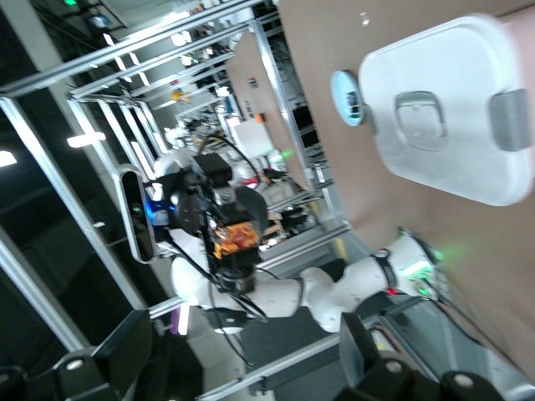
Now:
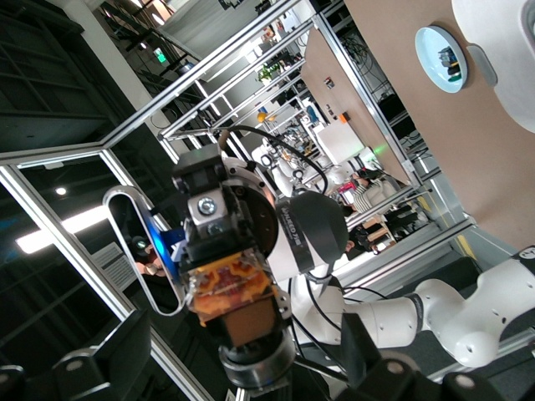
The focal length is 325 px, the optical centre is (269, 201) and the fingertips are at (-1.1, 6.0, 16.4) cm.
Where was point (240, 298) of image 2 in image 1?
[243, 245]
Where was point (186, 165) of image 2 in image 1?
[212, 166]
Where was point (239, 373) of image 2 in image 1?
[228, 283]
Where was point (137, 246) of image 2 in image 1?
[133, 210]
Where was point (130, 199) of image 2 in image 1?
[136, 175]
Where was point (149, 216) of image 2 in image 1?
[143, 189]
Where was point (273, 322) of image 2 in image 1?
[254, 259]
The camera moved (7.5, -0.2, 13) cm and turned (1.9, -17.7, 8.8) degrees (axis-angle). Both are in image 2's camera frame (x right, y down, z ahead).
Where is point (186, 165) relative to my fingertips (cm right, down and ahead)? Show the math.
Match in image 1: (212, 166)
Lens distortion: small
With the camera's turn undone = (212, 166) rotated by (-1.9, 17.7, -8.8) degrees = (309, 178)
Shift in x = 309 - 186 = 123 px
Pixels from centre = 309 - 269 = 40 px
Depth = (focal length · move right - pixels from centre · move ahead) / shift = (325 · 7.5 - 40 · 13) / 123 = (2437.5 - 520) / 123 = 1917.5 / 123 = 15.6 cm
Right of the camera = (x - centre x) · depth / focal length = (186 - 269) · 15.6 / 325 = -4.0 cm
Down from the camera = (y - centre y) · depth / focal length = (165 - 201) · 15.6 / 325 = -1.7 cm
Offset = (right, down, depth) - fingertips = (-4.0, -1.7, 15.6) - (-1.1, 6.0, 16.4) = (-2.9, -7.7, -0.8) cm
Between the fingers? no
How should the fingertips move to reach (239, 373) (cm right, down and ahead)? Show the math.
Match in image 1: (228, 283)
Lens distortion: small
With the camera's turn undone = (228, 283) rotated by (-1.9, 17.7, -8.8) degrees = (343, 294)
Shift in x = 343 - 239 = 104 px
Pixels from centre = 343 - 269 = 74 px
Depth = (focal length · move right - pixels from centre · move ahead) / shift = (325 · 7.5 - 74 · 13) / 104 = (2437.5 - 962) / 104 = 1475.5 / 104 = 14.2 cm
Right of the camera = (x - centre x) · depth / focal length = (239 - 269) · 14.2 / 325 = -1.3 cm
Down from the camera = (y - centre y) · depth / focal length = (373 - 201) · 14.2 / 325 = 7.5 cm
Offset = (right, down, depth) - fingertips = (-1.3, 7.5, 14.2) - (-1.1, 6.0, 16.4) = (-0.2, 1.5, -2.2) cm
Between the fingers? maybe
